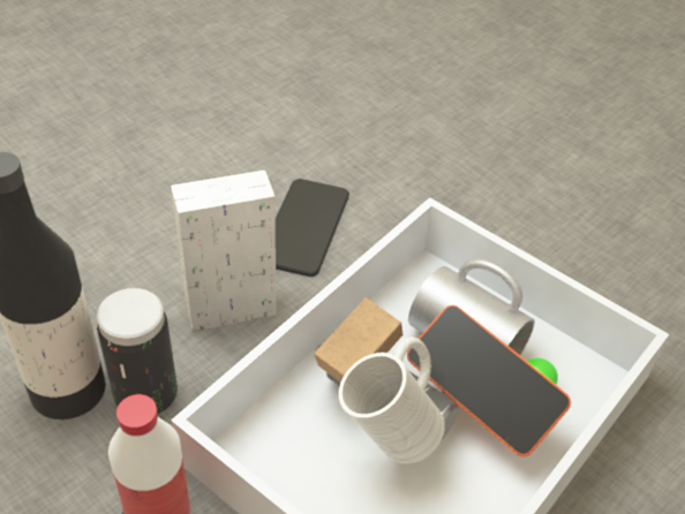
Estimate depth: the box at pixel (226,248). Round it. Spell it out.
ninety-one centimetres
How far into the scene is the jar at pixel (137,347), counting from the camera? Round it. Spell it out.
eighty-three centimetres
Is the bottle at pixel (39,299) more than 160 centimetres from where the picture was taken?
no
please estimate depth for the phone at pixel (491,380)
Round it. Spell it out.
eighty-eight centimetres
